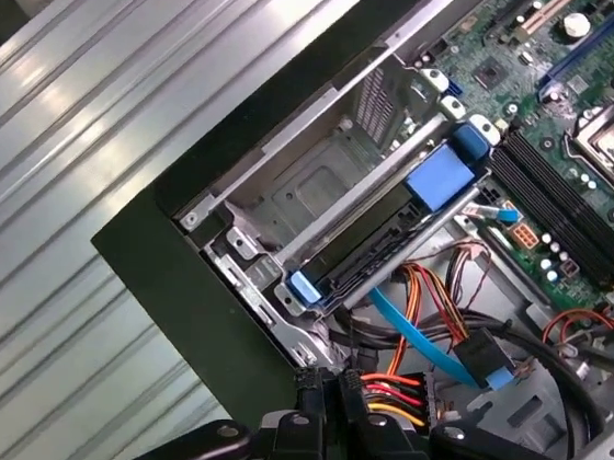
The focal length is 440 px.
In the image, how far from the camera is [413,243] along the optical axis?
21.8 cm

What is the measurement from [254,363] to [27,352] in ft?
0.975

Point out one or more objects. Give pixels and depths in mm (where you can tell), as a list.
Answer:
- red-yellow cables (394,393)
- disk (372,238): 214 mm

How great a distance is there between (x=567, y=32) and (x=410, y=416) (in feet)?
1.098

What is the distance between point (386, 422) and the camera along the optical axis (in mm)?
115

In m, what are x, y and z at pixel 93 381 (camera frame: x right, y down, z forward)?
(-0.187, 0.133, 0.375)

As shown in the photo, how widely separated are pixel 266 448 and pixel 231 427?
0.034 feet

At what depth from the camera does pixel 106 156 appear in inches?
15.19

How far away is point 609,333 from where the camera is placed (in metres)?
0.303

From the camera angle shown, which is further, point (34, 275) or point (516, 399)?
point (34, 275)

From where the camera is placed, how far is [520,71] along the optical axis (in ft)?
1.162

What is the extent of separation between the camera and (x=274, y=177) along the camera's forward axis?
36.1 cm

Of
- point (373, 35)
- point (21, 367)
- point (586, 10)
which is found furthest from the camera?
point (21, 367)

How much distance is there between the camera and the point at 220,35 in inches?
15.25

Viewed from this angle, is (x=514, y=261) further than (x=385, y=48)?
Yes

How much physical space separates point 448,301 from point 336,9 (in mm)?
274

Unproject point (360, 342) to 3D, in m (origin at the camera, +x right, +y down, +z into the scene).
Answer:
(0.036, 0.076, 0.294)

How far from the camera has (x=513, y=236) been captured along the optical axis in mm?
342
